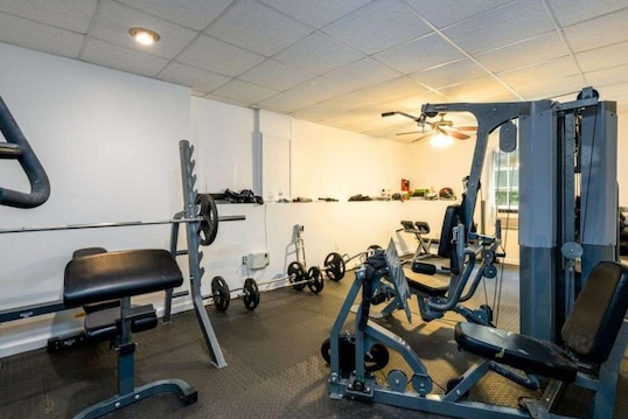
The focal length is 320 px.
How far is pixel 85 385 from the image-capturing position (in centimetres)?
224

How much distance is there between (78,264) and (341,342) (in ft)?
5.57

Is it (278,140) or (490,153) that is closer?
(278,140)

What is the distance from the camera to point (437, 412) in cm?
194

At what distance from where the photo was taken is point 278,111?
4.60 meters

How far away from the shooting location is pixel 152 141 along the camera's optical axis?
3335 mm

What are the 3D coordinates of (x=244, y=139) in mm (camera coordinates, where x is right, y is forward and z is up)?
(-961, 4370, 976)

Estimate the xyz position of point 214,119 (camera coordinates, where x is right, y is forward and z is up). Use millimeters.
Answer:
(-1280, 4045, 1159)

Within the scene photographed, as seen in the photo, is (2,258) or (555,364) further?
(2,258)

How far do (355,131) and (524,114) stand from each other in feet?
12.8

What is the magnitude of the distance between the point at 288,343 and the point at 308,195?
2.80 m

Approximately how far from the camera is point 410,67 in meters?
3.03

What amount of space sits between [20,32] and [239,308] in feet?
10.3

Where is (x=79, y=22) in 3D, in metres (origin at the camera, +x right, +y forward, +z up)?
(-1.69, 2.25, 1.35)

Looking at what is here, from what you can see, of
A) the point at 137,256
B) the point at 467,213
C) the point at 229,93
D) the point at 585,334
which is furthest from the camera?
the point at 229,93

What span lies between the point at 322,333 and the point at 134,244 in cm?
207

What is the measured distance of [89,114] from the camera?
2948 mm

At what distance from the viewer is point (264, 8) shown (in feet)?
6.92

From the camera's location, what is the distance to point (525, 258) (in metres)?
2.23

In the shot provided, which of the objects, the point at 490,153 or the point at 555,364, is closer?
the point at 555,364

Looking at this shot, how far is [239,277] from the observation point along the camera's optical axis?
4158 millimetres

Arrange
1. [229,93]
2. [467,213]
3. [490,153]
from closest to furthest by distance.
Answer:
[467,213] → [229,93] → [490,153]

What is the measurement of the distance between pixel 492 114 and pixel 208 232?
7.78 ft
